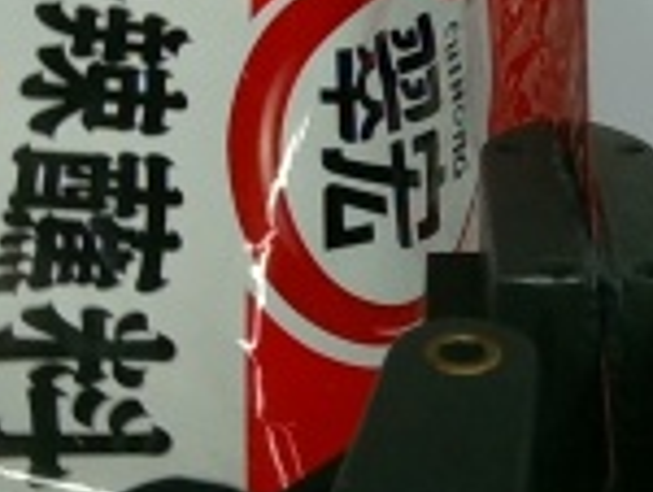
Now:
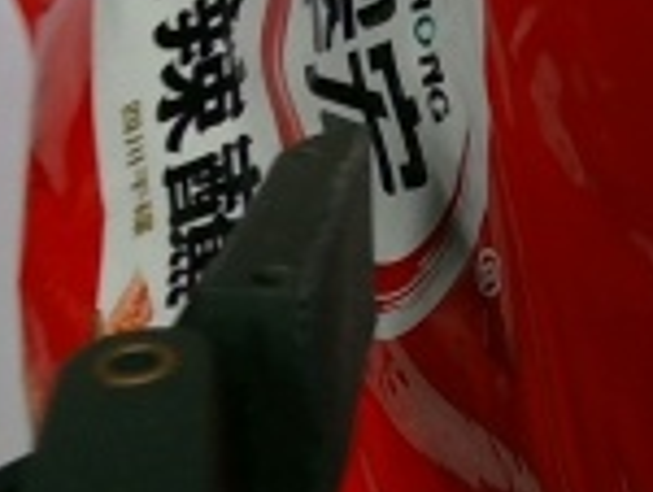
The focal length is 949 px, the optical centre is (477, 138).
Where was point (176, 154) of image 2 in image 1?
moved
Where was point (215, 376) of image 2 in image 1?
on the gripper
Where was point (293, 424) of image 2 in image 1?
on the gripper
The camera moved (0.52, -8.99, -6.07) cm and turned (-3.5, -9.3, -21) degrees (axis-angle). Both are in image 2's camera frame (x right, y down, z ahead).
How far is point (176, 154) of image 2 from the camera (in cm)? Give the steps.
Same point in image 1: it moved, so can't triangulate
Estimated depth ~ 18.1 cm
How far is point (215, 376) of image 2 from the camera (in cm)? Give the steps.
Same point in image 1: it moves with the camera, so can't triangulate
Estimated depth ~ 6.8 cm
